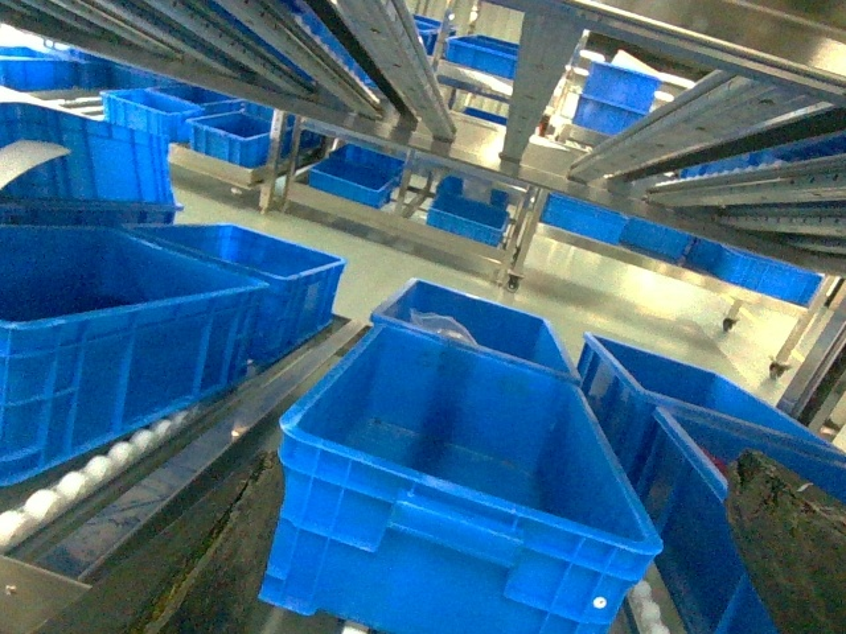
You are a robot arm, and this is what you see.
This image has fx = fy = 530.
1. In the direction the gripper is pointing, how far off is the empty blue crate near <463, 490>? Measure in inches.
around 8.1 in
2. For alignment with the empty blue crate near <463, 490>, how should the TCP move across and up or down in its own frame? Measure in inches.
right: 0.4 in, down: 9.4 in
